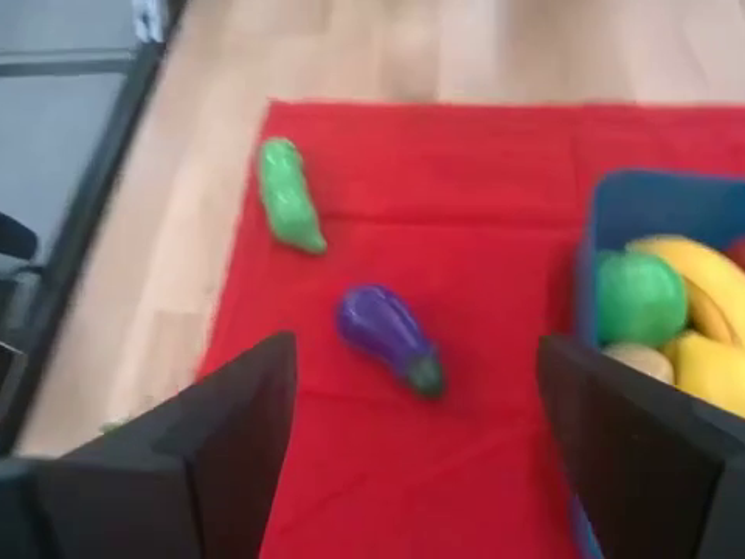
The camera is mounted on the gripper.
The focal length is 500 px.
Prompt: vector from the fingertips to the green ball, camera axes (x forward, y left, z up), in centimetres?
Response: (13.0, -11.7, 1.4)

Prompt: Vector, fingertips to the banana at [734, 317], camera axes x forward, y left, z up, centimetres.
Response: (13.4, -16.6, -0.2)

Prompt: What is the vector from the point where the gripper's fingertips close together to the purple eggplant? Camera axes: x forward, y left, z up. Unit: centimetres.
Response: (16.0, 1.1, -0.5)

